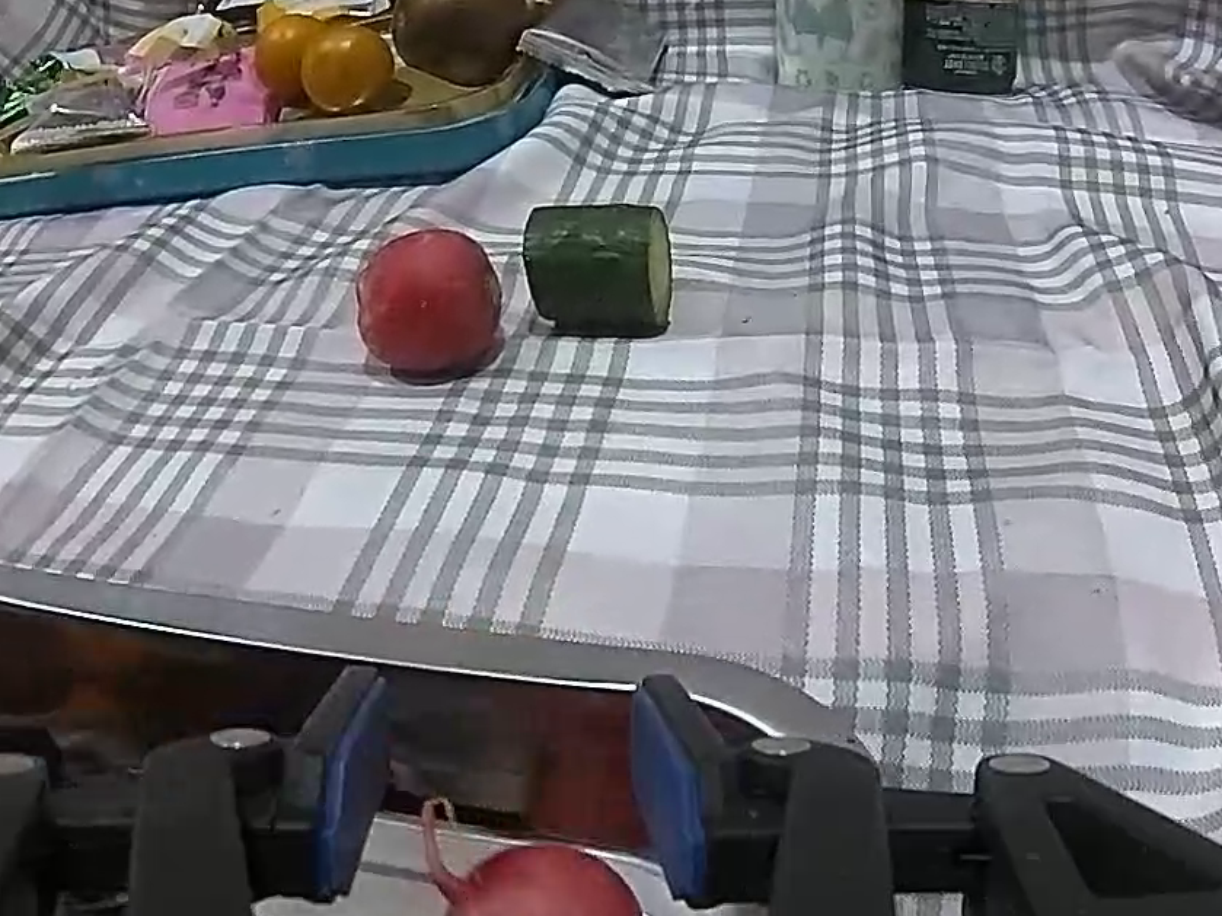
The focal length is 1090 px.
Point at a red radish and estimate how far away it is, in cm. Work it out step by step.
Pixel: (428, 291)
Opposite edges: (429, 229), (429, 377)
Apparent span = 377 - 229 = 148 px
True span ≈ 4.2 cm
Depth = focal length · true span / apparent span = 1090 · 4.2 / 148 = 30.9 cm
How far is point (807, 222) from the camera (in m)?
0.36
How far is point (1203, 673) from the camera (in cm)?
18.9
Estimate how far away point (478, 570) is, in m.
0.24
